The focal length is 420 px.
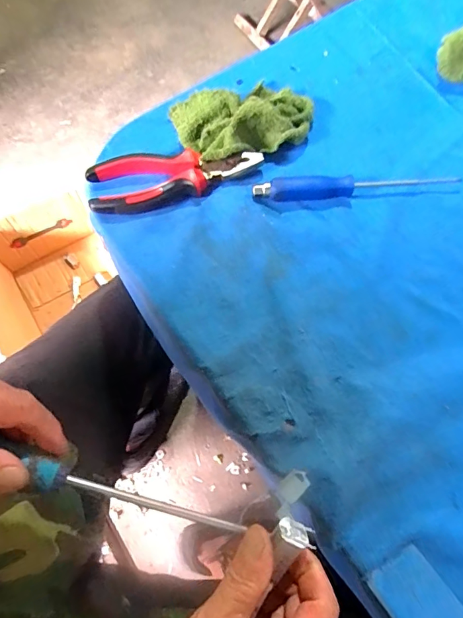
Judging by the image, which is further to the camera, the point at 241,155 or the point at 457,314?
the point at 241,155

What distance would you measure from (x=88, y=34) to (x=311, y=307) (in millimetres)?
1457

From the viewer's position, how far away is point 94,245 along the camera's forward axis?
1.092 metres

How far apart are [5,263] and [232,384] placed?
898 mm

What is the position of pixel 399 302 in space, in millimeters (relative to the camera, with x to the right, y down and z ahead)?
(141, -6, 353)

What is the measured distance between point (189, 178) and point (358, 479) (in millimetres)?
280

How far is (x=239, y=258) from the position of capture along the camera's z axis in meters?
0.367

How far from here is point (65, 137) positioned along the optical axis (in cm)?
121.1

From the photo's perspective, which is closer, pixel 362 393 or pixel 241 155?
pixel 362 393

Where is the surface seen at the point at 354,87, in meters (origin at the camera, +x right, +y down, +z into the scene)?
(0.130, -0.233, 0.445)

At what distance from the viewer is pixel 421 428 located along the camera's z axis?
31.1cm

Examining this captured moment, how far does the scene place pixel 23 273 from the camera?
1065 millimetres

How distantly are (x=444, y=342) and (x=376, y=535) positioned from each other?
15.5 cm

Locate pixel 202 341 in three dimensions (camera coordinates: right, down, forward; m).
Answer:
(-0.023, 0.026, 0.341)

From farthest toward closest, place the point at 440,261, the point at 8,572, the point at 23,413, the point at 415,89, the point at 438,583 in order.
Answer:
1. the point at 415,89
2. the point at 440,261
3. the point at 8,572
4. the point at 438,583
5. the point at 23,413

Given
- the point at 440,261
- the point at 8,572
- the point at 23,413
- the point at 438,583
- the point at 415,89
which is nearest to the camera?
the point at 23,413

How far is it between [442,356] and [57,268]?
94.0 centimetres

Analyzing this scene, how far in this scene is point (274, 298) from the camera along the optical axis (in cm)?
35.6

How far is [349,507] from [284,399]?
86 mm

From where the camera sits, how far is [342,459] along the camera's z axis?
11.71 inches

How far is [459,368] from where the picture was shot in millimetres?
329

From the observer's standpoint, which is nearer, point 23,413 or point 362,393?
point 23,413

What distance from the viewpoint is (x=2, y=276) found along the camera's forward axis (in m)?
0.925
